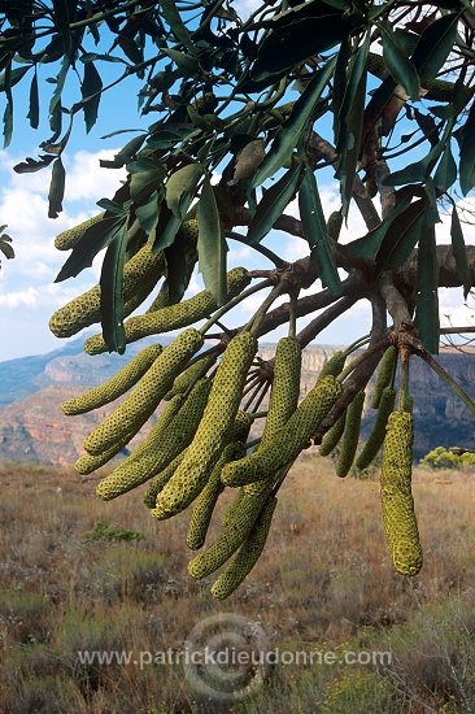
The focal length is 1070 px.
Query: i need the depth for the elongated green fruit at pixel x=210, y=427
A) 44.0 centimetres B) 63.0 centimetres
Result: B) 63.0 centimetres
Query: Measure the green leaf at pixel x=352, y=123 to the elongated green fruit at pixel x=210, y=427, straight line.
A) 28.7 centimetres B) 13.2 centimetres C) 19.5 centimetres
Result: C) 19.5 centimetres
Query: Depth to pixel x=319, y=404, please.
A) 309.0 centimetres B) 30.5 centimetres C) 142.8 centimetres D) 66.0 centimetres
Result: D) 66.0 centimetres
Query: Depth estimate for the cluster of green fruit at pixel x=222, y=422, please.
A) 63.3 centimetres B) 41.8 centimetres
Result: A) 63.3 centimetres
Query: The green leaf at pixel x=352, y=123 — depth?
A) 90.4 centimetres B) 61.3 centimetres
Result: B) 61.3 centimetres
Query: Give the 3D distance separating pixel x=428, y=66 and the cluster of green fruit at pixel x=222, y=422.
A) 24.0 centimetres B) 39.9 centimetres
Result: A) 24.0 centimetres
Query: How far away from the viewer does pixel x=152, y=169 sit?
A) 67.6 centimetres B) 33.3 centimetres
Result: A) 67.6 centimetres
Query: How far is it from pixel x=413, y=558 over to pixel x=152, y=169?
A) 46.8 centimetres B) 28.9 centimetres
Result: B) 28.9 centimetres
